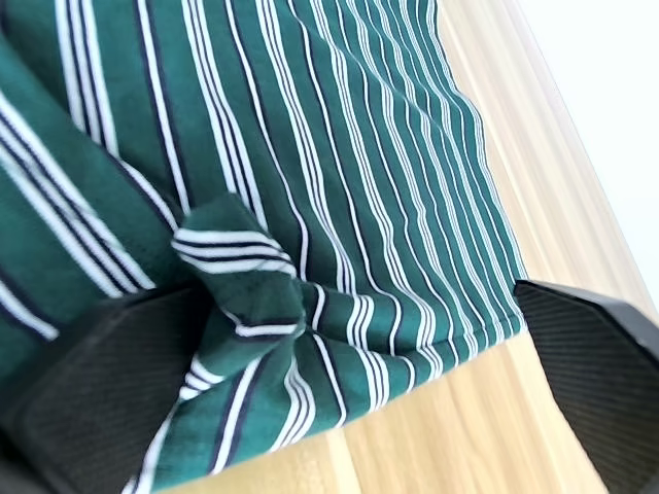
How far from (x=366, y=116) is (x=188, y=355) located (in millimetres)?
173

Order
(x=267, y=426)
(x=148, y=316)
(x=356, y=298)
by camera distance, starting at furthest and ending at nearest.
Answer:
1. (x=356, y=298)
2. (x=267, y=426)
3. (x=148, y=316)

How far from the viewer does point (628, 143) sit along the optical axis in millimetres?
552

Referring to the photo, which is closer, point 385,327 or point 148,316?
point 148,316

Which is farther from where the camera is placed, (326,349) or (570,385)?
(326,349)

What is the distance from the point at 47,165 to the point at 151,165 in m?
0.03

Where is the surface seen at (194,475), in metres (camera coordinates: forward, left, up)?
(0.095, 0.044, -0.064)

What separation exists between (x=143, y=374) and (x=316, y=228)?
0.290 ft

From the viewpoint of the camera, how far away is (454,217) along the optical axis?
23.9 cm

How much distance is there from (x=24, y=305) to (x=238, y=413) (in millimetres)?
63

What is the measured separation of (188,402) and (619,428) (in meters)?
0.10

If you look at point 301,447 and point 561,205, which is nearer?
point 301,447

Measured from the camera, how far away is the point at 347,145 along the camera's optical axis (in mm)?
177

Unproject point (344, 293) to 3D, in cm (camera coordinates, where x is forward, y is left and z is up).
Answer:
(13.5, -0.3, -1.2)

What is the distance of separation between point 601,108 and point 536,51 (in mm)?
157

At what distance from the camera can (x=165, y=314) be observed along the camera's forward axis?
74 mm

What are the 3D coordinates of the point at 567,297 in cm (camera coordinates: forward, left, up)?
(7.0, -5.2, -0.7)

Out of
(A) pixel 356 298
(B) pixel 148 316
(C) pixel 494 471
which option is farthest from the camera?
(C) pixel 494 471

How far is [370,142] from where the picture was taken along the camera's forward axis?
0.19 metres

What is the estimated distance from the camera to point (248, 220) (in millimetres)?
87

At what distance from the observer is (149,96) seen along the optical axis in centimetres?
10.8

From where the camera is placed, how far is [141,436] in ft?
0.24

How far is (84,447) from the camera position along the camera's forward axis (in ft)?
0.18
